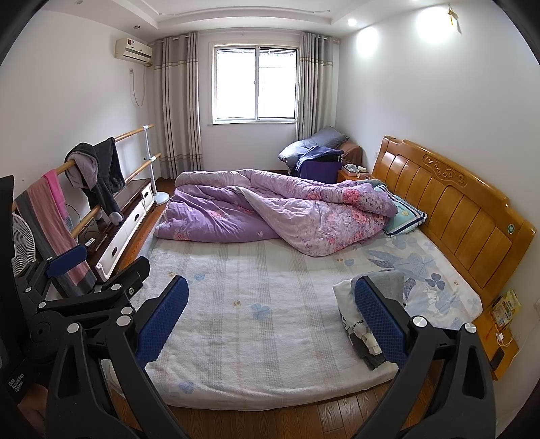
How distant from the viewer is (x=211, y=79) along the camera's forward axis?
2.618 m

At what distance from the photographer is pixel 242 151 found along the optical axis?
10.774 feet

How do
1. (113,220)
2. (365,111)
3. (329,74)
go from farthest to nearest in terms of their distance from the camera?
(329,74)
(365,111)
(113,220)

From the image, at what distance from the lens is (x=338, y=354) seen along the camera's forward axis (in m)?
0.638

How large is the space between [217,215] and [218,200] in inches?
8.23

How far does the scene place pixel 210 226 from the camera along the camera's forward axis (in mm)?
1214

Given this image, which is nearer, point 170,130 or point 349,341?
point 349,341

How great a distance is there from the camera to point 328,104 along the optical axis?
117.34 inches

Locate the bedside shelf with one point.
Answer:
[508, 352]

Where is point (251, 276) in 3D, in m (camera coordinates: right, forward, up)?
(-0.085, 0.999, -0.277)

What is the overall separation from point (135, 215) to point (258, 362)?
77.82 inches

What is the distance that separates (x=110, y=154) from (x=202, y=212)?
116.9cm

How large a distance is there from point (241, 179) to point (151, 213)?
59.12 inches

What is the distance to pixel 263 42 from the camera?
2.416 m

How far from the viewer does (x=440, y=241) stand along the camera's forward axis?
3.653 ft

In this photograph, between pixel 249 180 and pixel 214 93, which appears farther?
pixel 214 93

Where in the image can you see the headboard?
(456, 203)

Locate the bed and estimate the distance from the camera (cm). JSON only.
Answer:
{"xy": [270, 331], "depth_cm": 74.2}

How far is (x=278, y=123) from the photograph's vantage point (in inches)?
124.20

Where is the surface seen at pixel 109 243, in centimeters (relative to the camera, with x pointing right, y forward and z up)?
(-137.6, 139.9, -20.2)
